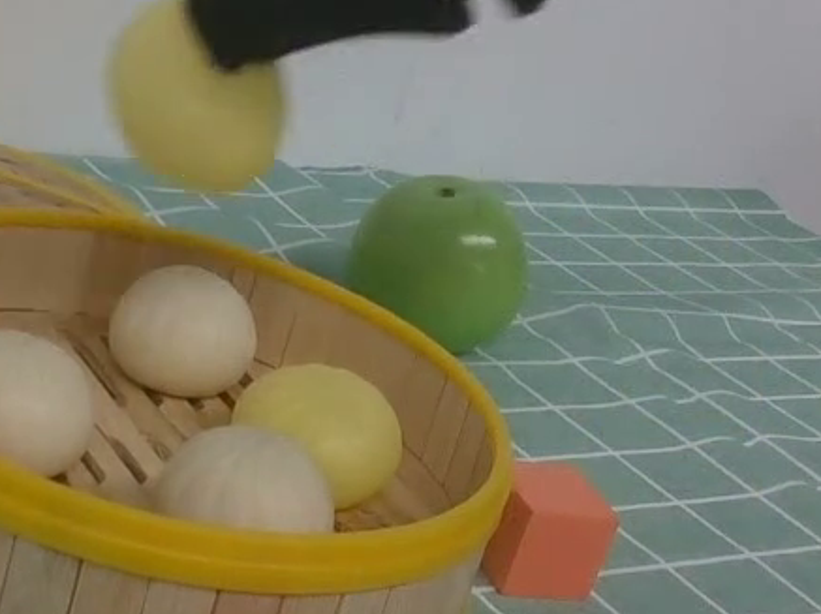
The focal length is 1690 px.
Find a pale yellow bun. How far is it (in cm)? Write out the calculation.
Pixel: (196, 117)
Endpoints: (115, 46), (274, 161)
Size in the image = sqrt((274 - 115)^2 + (161 - 46)^2) = 196 px
True size ≈ 6.0 cm
Depth = focal length * true size / size in the image = 1690 * 6.0 / 196 = 51.7 cm
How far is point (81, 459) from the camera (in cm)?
50.6
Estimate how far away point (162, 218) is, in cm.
80.7
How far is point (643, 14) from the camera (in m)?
1.03
